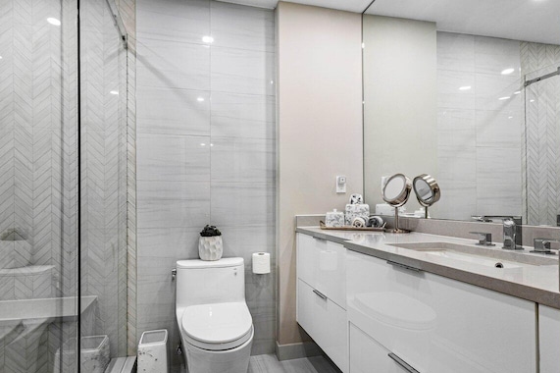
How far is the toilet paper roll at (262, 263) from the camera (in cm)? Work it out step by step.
Endpoints: (261, 252), (261, 274)
Physical size ≈ 15.3 cm
Size in the image = 274 − 252 = 22 px
Focal length ≈ 320 px
Distance = focal length × physical size ÷ size in the image = 320 × 15.3 ÷ 22 = 222.5 cm
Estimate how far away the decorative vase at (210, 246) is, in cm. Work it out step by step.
Endpoints: (210, 236), (210, 261)
Physical size ≈ 16.0 cm
Size in the image = 261 − 236 = 25 px
Distance = focal length × physical size ÷ size in the image = 320 × 16.0 ÷ 25 = 204.8 cm
